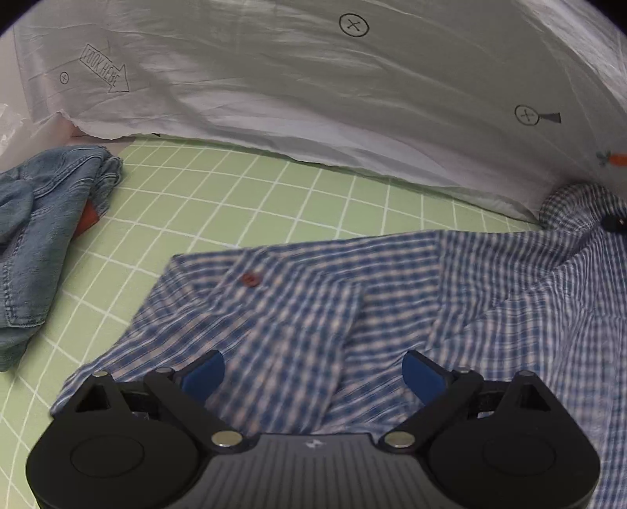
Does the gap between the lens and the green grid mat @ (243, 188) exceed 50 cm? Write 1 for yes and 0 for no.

0

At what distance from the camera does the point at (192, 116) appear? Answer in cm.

The camera is 31.7 cm from the point at (192, 116).

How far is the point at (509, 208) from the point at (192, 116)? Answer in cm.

Best guess: 41.8 cm.

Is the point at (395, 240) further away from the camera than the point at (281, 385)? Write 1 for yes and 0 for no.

1

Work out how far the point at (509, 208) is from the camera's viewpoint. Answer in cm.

Close to 28.2 cm.

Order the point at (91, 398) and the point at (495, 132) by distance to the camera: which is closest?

The point at (91, 398) is in front.

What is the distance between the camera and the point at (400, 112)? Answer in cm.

Its depth is about 25.9 cm.

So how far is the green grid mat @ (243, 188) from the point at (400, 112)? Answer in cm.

approx 18.4 cm

